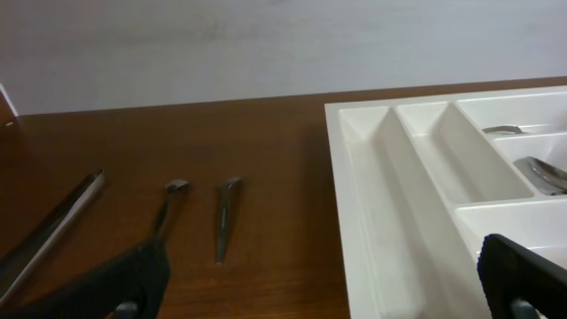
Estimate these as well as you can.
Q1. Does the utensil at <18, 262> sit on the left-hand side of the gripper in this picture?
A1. yes

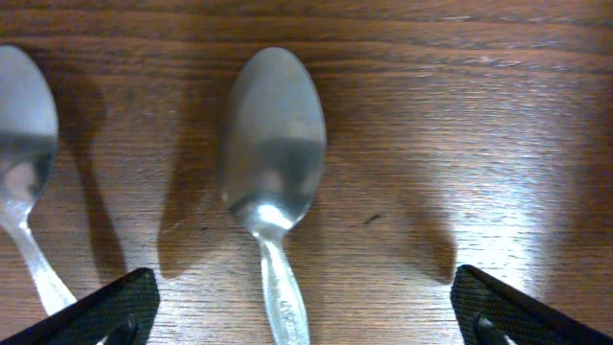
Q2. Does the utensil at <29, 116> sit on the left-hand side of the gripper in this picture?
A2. yes

